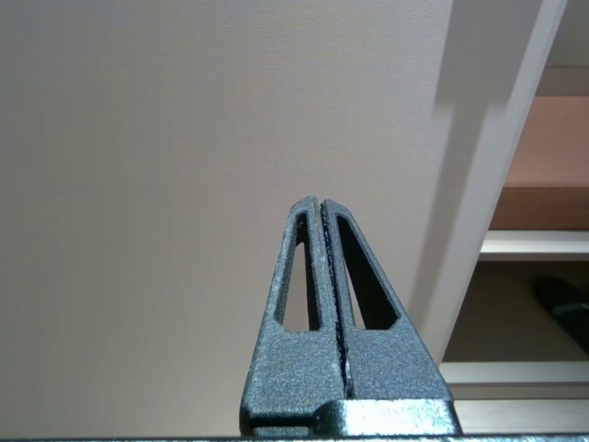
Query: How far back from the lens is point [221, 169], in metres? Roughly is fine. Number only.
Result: 0.43
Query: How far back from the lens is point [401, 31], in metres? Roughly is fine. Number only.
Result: 0.37
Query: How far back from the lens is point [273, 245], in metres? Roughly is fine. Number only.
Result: 0.49
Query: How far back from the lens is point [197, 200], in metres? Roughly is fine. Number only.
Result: 0.45
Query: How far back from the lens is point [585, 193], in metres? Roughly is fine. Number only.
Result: 0.63
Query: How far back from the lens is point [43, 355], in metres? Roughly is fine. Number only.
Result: 0.57
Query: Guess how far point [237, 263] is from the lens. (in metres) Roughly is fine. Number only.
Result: 0.50
